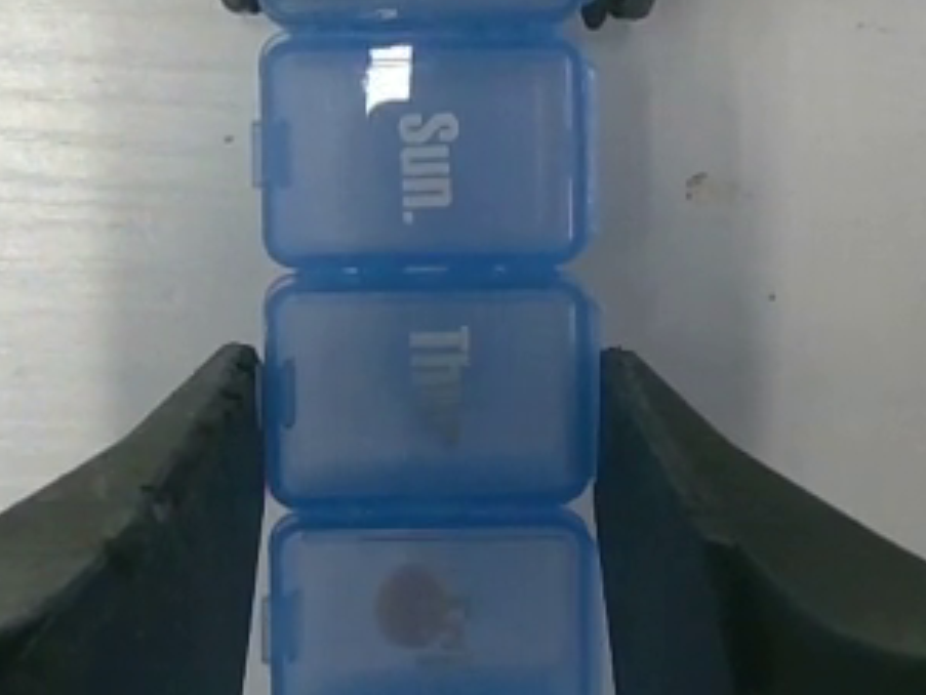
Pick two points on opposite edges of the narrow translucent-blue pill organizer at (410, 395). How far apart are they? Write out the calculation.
Physical size ≈ 2.6 cm
Edge pixels: (432, 284), (432, 502)
Size in the image = 502 − 284 = 218 px
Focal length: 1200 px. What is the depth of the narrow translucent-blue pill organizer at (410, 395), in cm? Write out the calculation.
Distance = focal length × physical size ÷ size in the image = 1200 × 2.6 ÷ 218 = 14.3 cm
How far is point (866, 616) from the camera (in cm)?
7.0
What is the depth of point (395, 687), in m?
0.14
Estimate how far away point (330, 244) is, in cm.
14.2
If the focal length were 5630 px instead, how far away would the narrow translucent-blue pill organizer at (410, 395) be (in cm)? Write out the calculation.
Distance = focal length × physical size ÷ size in the image = 5630 × 2.6 ÷ 218 = 67.1 cm
